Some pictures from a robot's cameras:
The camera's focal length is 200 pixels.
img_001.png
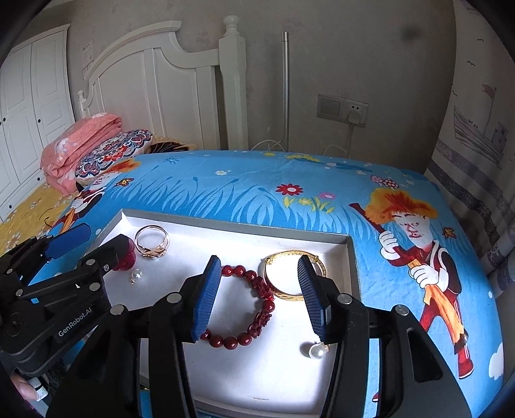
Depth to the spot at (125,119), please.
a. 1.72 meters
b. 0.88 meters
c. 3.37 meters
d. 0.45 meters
b
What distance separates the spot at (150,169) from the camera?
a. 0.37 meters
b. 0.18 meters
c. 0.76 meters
a
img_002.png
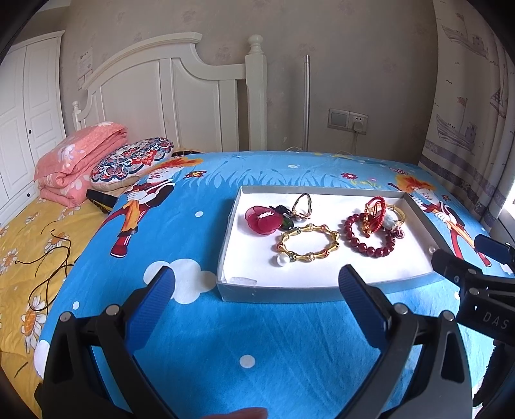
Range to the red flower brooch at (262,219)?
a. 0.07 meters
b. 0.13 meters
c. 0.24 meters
c
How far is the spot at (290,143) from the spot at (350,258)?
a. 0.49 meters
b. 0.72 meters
b
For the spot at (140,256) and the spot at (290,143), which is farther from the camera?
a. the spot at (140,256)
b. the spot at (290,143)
b
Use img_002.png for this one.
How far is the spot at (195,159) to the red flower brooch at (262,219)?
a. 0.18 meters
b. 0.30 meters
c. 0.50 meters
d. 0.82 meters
b
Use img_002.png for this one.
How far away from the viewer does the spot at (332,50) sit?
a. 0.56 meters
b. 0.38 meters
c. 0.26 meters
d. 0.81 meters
a
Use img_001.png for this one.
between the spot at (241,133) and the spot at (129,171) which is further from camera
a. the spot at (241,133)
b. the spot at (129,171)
a
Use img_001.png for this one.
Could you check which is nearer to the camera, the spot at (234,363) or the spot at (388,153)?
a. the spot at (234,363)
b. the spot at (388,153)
a
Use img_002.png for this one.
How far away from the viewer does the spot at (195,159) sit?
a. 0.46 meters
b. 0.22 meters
a
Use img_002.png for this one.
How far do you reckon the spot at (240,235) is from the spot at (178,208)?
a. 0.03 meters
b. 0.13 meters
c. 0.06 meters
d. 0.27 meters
b
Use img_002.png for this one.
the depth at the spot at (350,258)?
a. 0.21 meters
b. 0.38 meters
a
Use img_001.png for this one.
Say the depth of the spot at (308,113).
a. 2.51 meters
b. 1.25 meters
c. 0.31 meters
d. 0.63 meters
d
